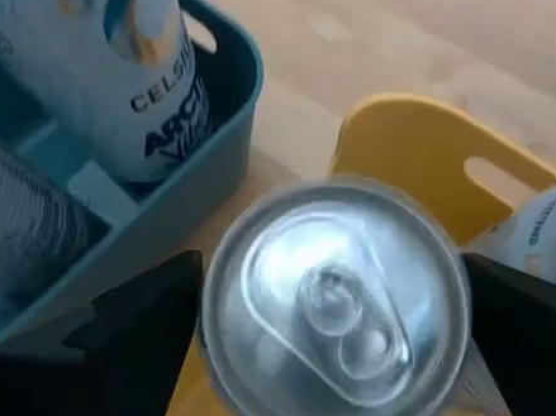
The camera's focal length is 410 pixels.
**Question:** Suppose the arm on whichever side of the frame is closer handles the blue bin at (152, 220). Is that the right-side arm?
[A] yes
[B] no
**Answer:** [B]

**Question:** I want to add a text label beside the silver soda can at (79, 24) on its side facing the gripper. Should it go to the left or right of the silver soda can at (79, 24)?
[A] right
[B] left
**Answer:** [A]

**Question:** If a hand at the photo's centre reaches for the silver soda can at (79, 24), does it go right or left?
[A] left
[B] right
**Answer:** [A]

